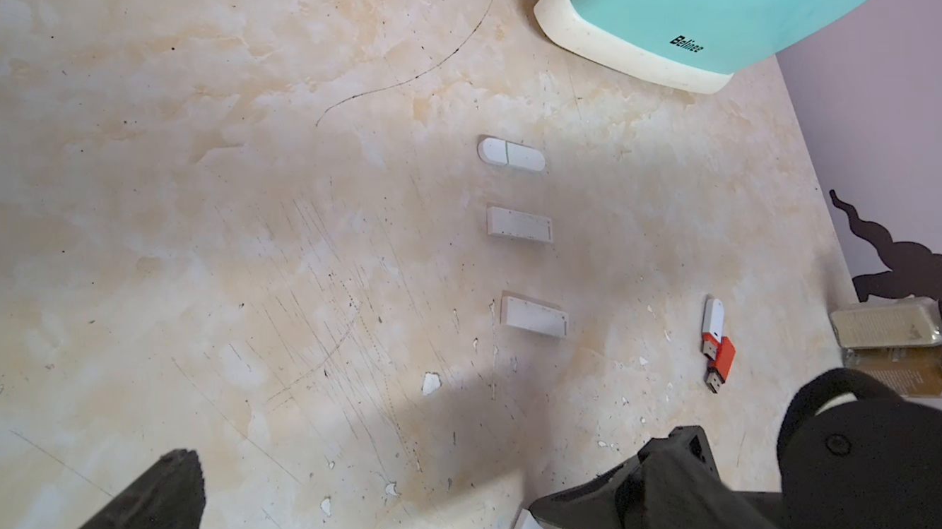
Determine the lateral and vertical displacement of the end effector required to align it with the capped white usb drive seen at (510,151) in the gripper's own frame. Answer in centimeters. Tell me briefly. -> Shift 6.7 centimeters right and 3.3 centimeters down.
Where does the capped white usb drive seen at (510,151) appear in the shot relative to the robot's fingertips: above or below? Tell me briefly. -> In the shot, the capped white usb drive seen at (510,151) is above the robot's fingertips.
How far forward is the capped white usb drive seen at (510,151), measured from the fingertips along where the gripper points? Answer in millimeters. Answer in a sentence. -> The approach-axis offset between the TCP and the capped white usb drive seen at (510,151) is 266 millimeters.
